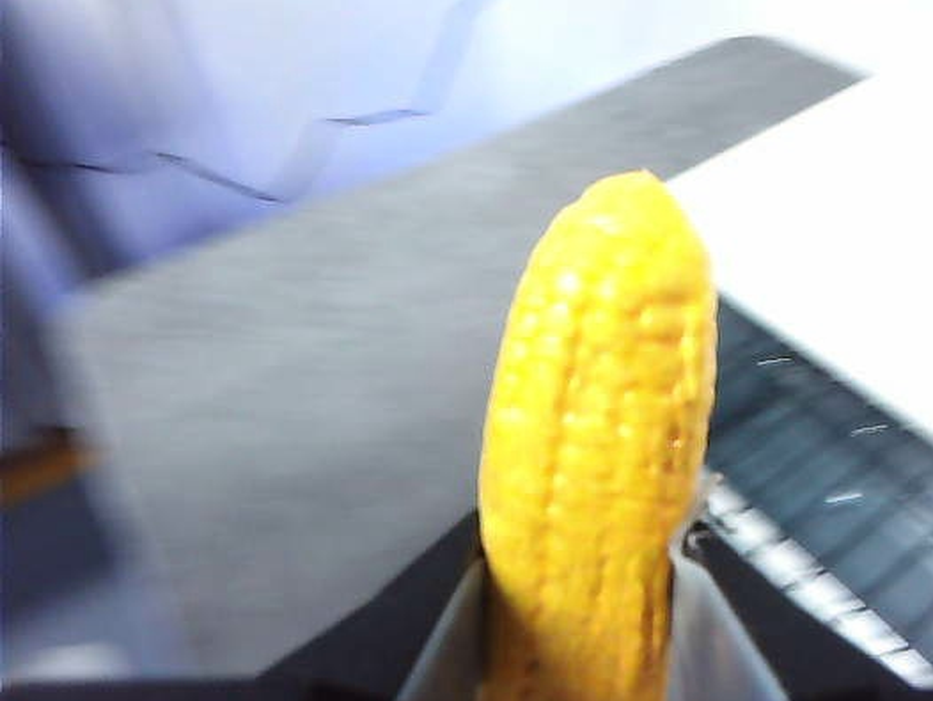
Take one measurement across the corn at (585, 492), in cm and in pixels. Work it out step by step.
Actual span ≈ 3.0 cm
Opposite edges: (479, 478), (686, 507)
Apparent span = √((686 − 479)² + (507 − 478)²) = 209 px
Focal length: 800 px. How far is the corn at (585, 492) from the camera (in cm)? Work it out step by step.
Depth = focal length × actual span / apparent span = 800 × 3.0 / 209 = 11.5 cm
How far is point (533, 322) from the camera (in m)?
0.108
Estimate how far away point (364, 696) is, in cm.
7.5
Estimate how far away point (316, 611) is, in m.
0.446
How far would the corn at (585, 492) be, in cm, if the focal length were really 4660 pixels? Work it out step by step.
Depth = focal length × actual span / apparent span = 4660 × 3.0 / 209 = 66.9 cm
